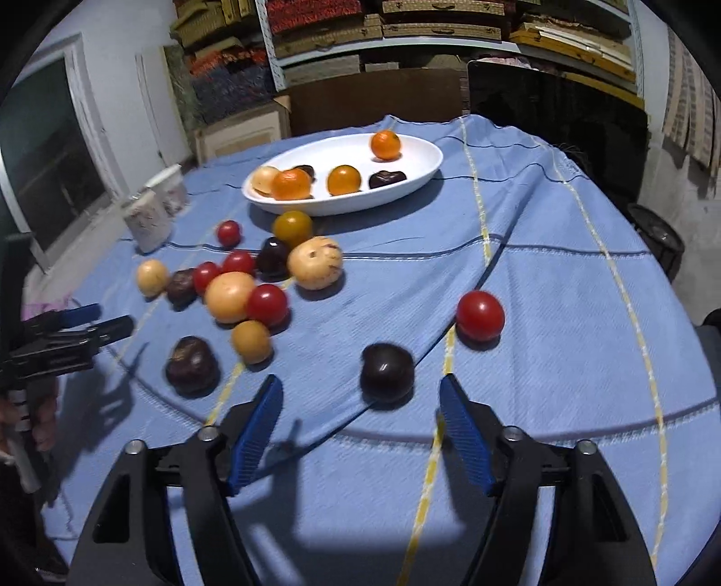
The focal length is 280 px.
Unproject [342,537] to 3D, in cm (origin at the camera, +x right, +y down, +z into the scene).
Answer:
(-0.9, 10.8, 9.7)

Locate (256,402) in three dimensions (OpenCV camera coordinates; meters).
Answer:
(-0.038, 0.034, 0.090)

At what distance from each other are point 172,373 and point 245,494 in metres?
0.09

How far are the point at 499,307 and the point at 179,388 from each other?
209mm

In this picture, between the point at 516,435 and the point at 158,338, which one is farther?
the point at 158,338

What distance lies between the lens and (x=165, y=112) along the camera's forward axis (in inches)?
38.35

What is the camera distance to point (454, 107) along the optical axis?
0.96 metres

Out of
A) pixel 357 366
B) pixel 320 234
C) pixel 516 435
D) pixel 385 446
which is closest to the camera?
pixel 516 435

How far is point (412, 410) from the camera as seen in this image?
13.8 cm

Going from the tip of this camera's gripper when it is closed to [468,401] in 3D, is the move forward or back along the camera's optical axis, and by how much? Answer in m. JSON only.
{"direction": "back", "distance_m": 0.038}

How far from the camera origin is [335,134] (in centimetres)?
53.7

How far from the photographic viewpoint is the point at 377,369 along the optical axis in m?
0.13

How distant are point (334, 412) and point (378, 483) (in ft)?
0.15

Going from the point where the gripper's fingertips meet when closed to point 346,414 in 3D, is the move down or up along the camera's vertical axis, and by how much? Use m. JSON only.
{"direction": "down", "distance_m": 0.020}

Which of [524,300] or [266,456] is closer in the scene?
[266,456]

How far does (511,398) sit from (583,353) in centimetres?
6.5

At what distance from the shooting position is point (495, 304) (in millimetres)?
146

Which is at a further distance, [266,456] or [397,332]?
[397,332]

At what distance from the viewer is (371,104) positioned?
3.391ft

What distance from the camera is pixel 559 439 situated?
0.353ft

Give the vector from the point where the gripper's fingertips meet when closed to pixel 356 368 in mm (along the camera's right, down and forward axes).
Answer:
(-5, -1, 30)

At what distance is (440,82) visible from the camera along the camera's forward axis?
88.8 centimetres

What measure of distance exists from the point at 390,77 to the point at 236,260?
1242 mm

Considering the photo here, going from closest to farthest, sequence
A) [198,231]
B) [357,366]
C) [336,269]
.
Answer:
[357,366], [336,269], [198,231]

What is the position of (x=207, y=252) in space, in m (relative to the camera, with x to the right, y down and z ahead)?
(-0.179, -0.064, 0.280)

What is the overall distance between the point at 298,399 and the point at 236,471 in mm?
90

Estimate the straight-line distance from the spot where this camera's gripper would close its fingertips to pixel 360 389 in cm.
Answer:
1.1
